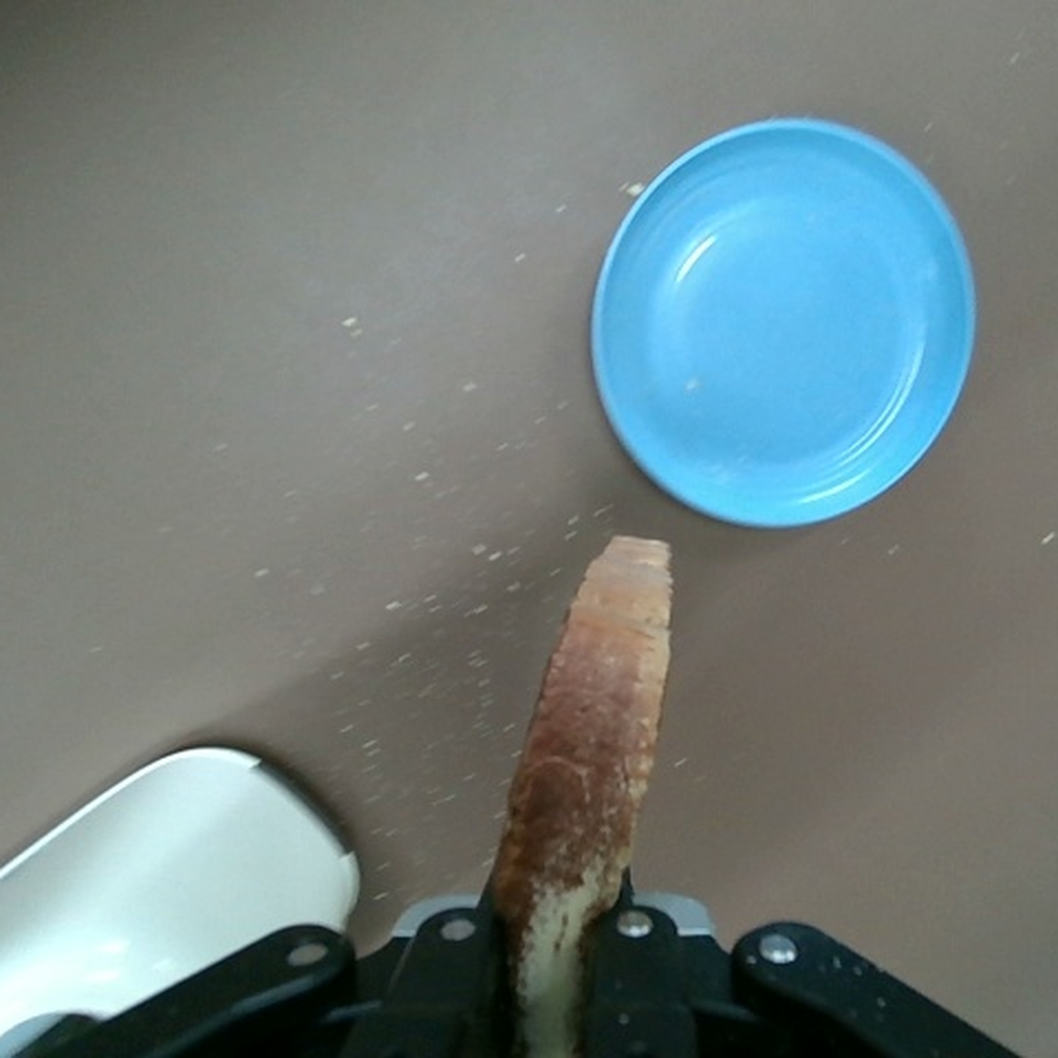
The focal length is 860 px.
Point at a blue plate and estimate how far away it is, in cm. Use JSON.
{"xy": [785, 296], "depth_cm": 44.1}
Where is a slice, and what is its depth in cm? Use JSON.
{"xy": [591, 743], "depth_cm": 12.2}
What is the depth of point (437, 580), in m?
0.450
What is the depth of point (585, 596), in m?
0.140
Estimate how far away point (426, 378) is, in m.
0.428
